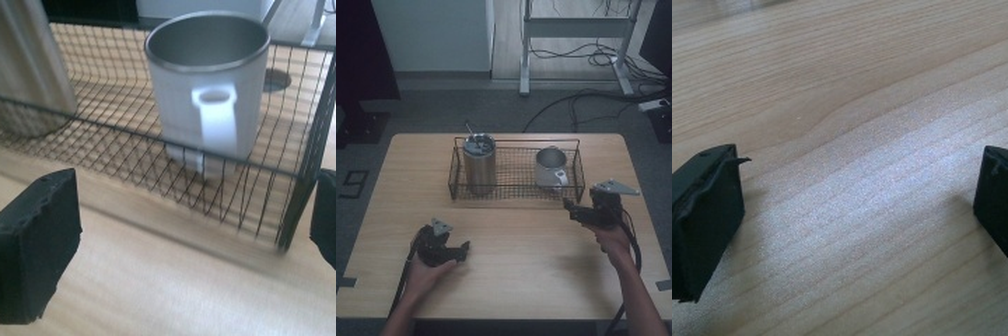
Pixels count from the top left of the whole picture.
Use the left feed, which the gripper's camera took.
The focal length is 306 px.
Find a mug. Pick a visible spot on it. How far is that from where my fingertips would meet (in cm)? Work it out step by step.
Where the fingertips would meet: pixel (193, 185), depth: about 11.2 cm
Mug: pixel (209, 77), depth: about 19.0 cm
Forward = object depth - fingertip depth = 19.0 - 11.2 = 7.8 cm
Right of the fingertips: about 1.6 cm
Down from the fingertips: about -6.3 cm
Distance = sqrt(forward^2 + right^2 + down^2) = sqrt(7.8^2 + 1.6^2 + (-6.3)^2) = 10.2 cm
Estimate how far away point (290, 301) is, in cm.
18.7
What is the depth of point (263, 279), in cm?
19.8
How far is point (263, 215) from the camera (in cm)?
22.9
